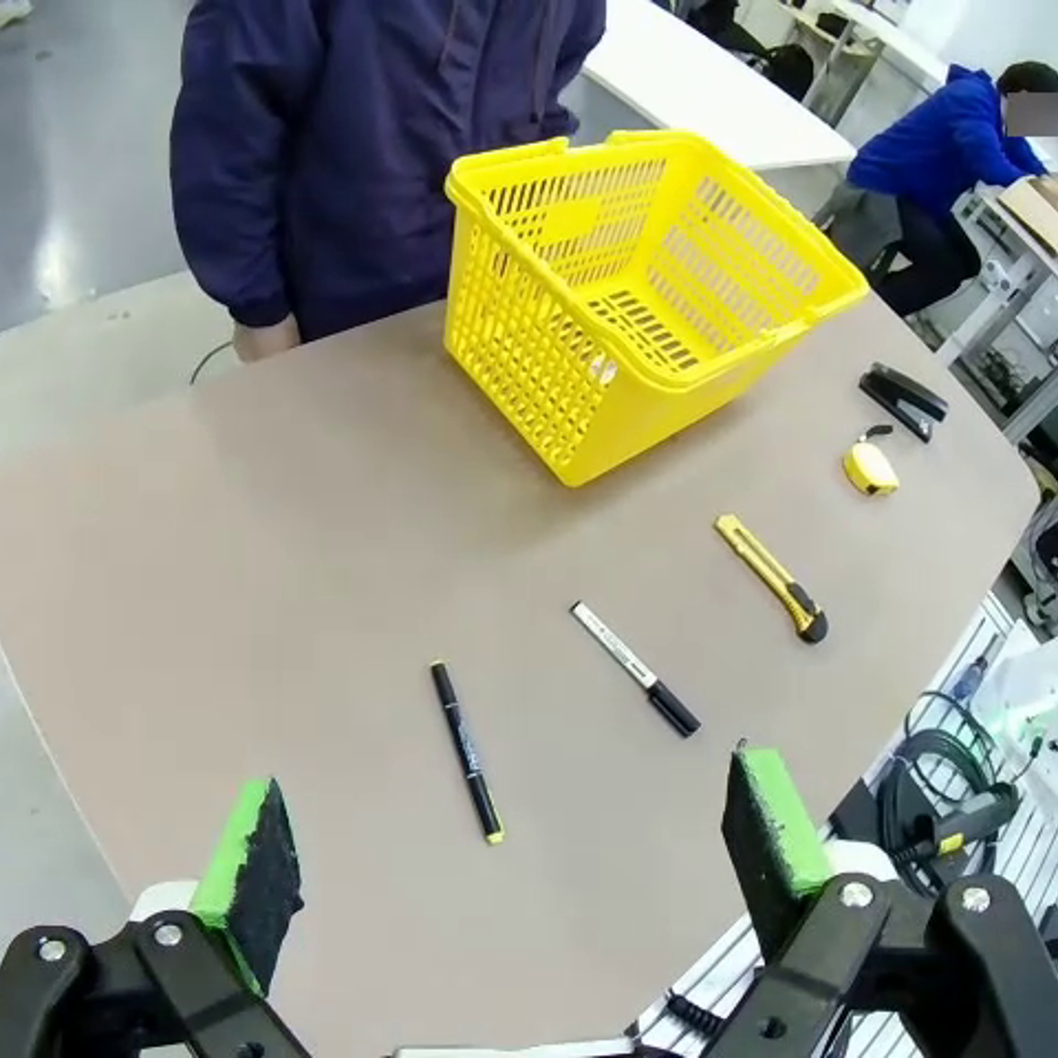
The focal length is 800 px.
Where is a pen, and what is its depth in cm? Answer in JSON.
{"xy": [657, 693], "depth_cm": 59.6}
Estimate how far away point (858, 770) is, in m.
0.62
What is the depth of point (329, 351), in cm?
69.3
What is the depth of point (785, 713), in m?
0.63
